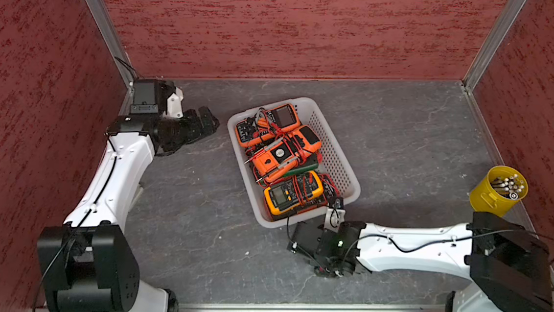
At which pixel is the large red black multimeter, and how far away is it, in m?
(318, 189), 0.874 m
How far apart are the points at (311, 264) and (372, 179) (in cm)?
40.1
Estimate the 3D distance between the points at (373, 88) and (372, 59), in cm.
10.1
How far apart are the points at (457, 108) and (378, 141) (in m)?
0.321
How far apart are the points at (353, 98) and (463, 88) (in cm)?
41.2
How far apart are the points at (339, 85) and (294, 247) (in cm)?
69.7
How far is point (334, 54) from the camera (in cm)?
118.5
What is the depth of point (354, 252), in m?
0.574
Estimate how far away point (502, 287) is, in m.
0.426
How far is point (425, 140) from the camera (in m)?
1.084
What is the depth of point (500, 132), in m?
1.109
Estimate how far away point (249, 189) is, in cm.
85.8
